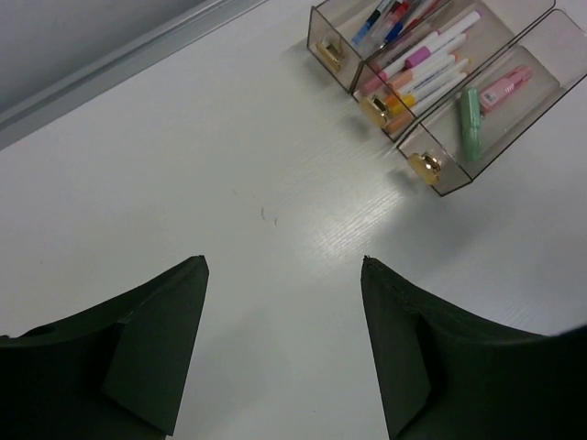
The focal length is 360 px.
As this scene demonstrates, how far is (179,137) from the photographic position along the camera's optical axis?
400 millimetres

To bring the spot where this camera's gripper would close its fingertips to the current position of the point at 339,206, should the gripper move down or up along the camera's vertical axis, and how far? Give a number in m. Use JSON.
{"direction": "up", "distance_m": 0.034}

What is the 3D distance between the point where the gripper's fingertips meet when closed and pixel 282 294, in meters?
0.237

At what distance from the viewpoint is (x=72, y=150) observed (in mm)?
389

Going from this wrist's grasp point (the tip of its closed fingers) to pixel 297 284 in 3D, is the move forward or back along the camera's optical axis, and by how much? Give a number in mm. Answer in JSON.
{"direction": "forward", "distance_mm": 232}

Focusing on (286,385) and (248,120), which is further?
(248,120)

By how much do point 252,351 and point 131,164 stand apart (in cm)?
23.9

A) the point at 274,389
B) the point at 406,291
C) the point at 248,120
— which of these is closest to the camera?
the point at 406,291

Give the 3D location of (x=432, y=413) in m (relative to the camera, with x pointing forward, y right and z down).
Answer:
(0.074, 0.028, 0.040)

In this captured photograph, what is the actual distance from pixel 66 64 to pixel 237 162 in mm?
230

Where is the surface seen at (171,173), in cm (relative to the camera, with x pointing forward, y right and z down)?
(39.3, -13.8, -5.1)

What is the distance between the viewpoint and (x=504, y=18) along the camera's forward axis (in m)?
0.454

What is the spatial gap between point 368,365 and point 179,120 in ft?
1.103

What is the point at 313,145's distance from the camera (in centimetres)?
41.0

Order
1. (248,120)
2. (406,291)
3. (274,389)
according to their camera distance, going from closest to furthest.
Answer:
(406,291) → (274,389) → (248,120)

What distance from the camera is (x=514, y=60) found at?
44.7cm

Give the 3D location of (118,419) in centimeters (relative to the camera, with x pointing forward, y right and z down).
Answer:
(7.9, -3.9, 4.4)

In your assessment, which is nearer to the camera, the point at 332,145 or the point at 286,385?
the point at 286,385

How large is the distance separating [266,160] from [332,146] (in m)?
0.077

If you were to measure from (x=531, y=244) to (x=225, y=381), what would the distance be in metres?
0.369

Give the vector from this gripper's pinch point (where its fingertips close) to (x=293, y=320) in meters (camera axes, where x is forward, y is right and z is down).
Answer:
(0.225, 0.003, 0.086)

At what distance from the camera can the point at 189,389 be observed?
1.169 ft

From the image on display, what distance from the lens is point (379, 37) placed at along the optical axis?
420 millimetres

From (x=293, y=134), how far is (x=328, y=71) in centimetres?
9.1

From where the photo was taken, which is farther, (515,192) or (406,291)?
(515,192)

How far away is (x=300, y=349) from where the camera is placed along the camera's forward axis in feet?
1.214

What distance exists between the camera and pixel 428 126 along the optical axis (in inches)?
16.66
